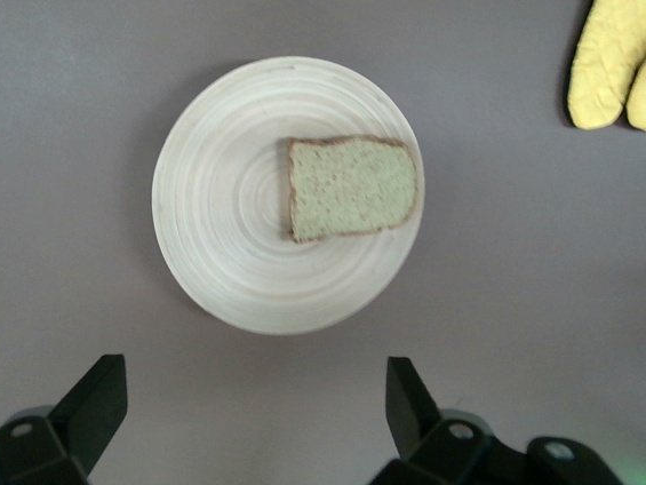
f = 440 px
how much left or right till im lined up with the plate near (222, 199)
56 mm left to line up with the plate near (222, 199).
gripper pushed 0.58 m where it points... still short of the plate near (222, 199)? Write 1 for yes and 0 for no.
0
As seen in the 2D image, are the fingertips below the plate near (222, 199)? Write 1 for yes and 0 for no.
1.
